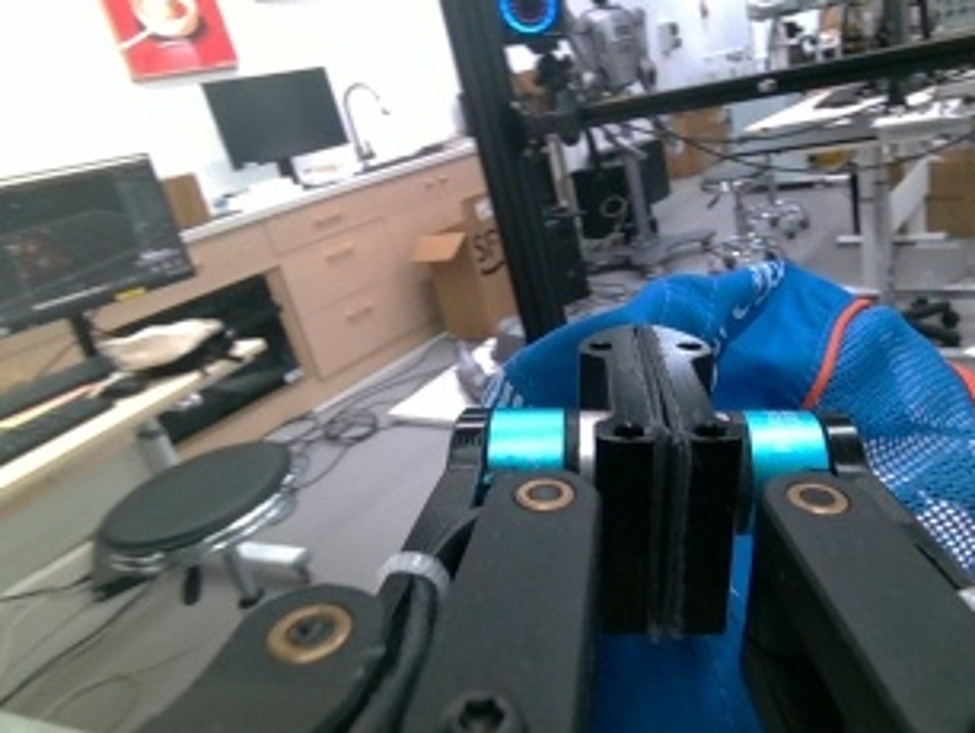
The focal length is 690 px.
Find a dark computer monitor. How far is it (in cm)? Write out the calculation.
Pixel: (43, 243)
Endpoints: (19, 178), (62, 311)
Size in pixels = sqrt((62 - 19)**2 + (311 - 178)**2) = 140 px
Physical size ~ 30.5 cm
Depth = focal length * physical size / size in pixels = 690 * 30.5 / 140 = 150.3 cm
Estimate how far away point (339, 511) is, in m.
2.086
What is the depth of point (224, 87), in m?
2.907
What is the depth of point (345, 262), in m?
2.998
